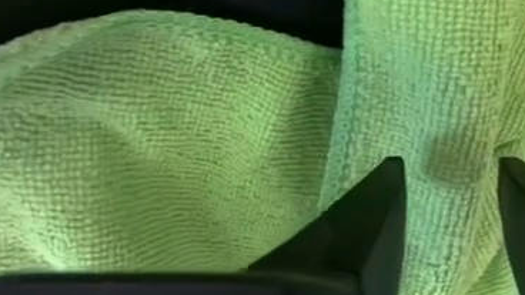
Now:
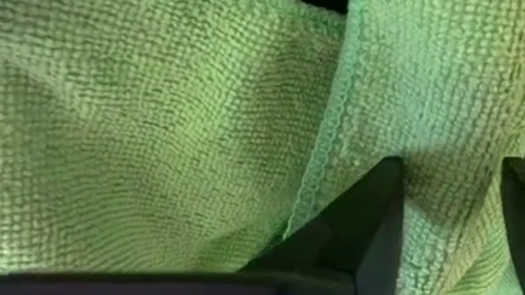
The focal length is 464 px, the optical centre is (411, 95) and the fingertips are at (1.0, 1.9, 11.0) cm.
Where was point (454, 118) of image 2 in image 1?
[455, 127]
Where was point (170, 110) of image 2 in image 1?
[218, 146]
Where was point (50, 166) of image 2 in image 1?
[126, 201]
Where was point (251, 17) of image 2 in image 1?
[281, 62]
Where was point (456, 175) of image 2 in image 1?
[463, 179]
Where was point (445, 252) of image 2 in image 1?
[460, 247]
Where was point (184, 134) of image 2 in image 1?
[231, 166]
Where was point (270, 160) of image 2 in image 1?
[305, 182]
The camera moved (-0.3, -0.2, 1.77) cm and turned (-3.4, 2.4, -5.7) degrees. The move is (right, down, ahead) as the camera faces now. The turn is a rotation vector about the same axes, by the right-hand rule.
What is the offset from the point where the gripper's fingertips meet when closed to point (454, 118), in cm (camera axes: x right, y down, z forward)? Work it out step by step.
Same point in image 1: (455, 127)
Lens distortion: small
With the camera's turn undone = (455, 127) rotated by (3.4, -2.4, 5.7) degrees = (433, 103)
Shift in x = 433 - 454 = -21 px
Pixels from centre = 433 - 411 = 22 px
Depth = (focal length * move right - pixels from centre * move ahead) / shift = (464 * (-0.3) - 22 * 1.77) / (-21) = (-139.2 - 38.94) / (-21) = -178.14 / (-21) = 8.5 cm
Right of the camera = (x - centre x) * depth / focal length = (454 - 411) * 8.5 / 464 = 0.8 cm
Down from the camera = (y - centre y) * depth / focal length = (118 - 95) * 8.5 / 464 = 0.4 cm
From the fingertips = (right, down, depth) - fingertips = (0.8, 0.4, 8.5) - (1.0, 1.9, 11.0) = (-0.2, -1.5, -2.5) cm
Would closing now pinch that exact spot? no
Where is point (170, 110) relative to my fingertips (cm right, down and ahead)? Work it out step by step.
Same point in image 1: (218, 146)
Lens distortion: small
With the camera's turn undone = (218, 146) rotated by (3.4, -2.4, 5.7) degrees = (193, 98)
Shift in x = 193 - 170 = 23 px
Pixels from centre = 193 - 411 = -218 px
Depth = (focal length * move right - pixels from centre * move ahead) / shift = (464 * (-0.3) - (-218) * 1.77) / 23 = (-139.2 - (-385.86)) / 23 = 246.66 / 23 = 10.7 cm
Right of the camera = (x - centre x) * depth / focal length = (170 - 411) * 10.7 / 464 = -5.6 cm
Down from the camera = (y - centre y) * depth / focal length = (110 - 95) * 10.7 / 464 = 0.3 cm
From the fingertips = (right, down, depth) - fingertips = (-5.6, 0.3, 10.7) - (1.0, 1.9, 11.0) = (-6.6, -1.6, -0.3) cm
Would closing now pinch that exact spot? no
